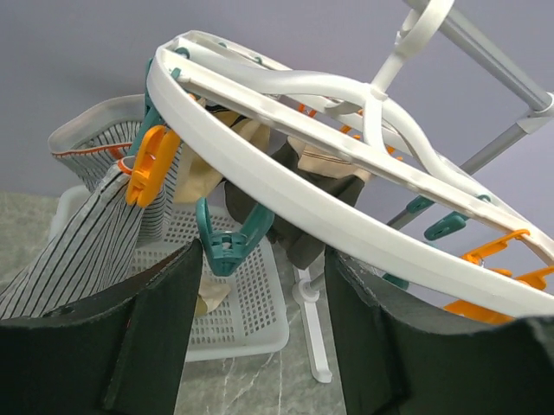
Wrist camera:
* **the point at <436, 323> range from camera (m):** 0.064
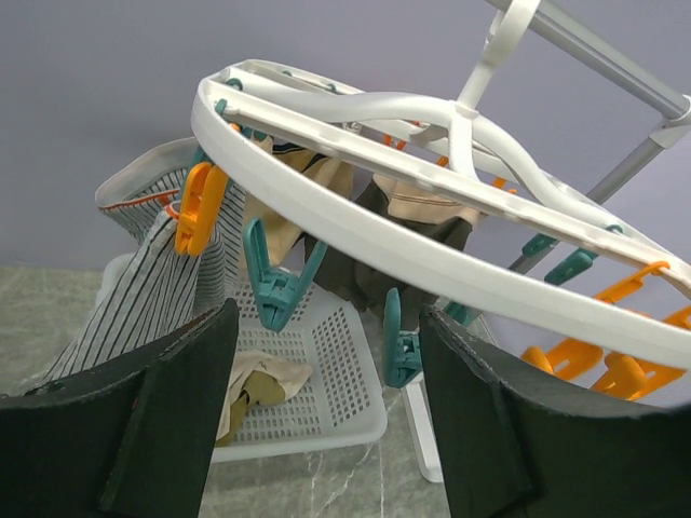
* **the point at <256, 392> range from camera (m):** 0.563
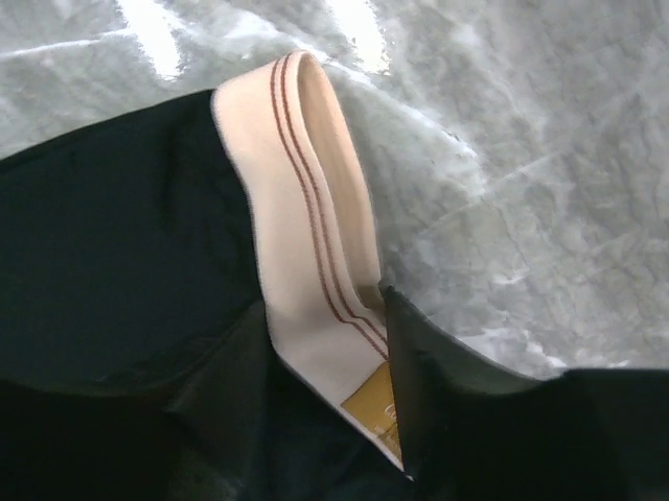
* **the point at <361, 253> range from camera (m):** 0.133
